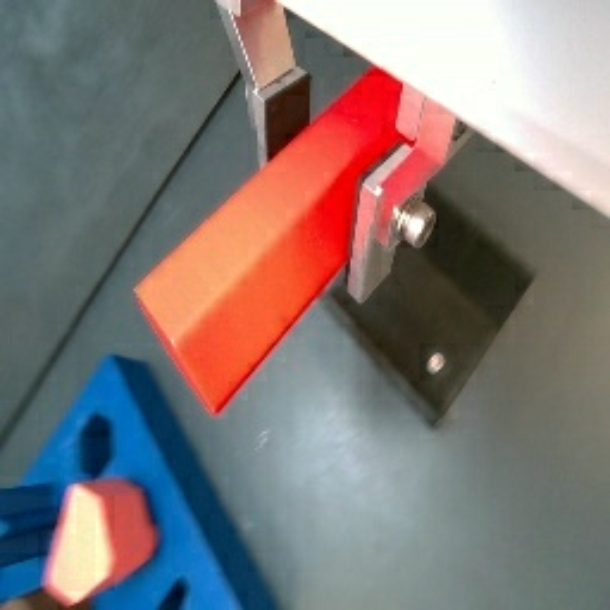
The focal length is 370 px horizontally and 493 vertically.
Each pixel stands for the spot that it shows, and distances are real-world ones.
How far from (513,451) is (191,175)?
357 mm

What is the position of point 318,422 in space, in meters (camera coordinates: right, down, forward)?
(0.017, 0.073, 0.314)

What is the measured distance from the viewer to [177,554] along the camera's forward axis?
0.28m

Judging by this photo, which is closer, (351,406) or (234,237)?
(234,237)

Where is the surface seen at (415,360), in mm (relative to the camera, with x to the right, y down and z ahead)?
(92, 31, 290)

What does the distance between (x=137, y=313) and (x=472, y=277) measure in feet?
1.07

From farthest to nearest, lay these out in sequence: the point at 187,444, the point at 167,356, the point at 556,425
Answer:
the point at 167,356
the point at 187,444
the point at 556,425

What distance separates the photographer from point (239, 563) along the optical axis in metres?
0.29

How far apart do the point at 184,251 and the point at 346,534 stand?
0.24m

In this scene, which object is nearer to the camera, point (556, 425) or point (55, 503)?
point (556, 425)

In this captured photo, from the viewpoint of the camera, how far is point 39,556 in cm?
30.9

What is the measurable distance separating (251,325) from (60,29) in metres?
0.37

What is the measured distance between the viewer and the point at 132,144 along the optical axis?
0.39 metres

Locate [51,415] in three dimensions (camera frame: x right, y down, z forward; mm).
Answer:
(-273, 90, 410)

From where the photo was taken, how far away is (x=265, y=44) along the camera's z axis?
0.13m

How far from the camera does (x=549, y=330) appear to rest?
0.891ft

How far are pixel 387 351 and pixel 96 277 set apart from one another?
0.32 metres

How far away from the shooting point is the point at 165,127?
1.296ft

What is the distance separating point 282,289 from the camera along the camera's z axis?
124 millimetres

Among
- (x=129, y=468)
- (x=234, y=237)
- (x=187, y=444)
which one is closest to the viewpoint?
(x=234, y=237)

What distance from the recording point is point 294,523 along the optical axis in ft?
1.00

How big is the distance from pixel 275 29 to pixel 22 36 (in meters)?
0.34

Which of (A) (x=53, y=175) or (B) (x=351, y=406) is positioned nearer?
(B) (x=351, y=406)
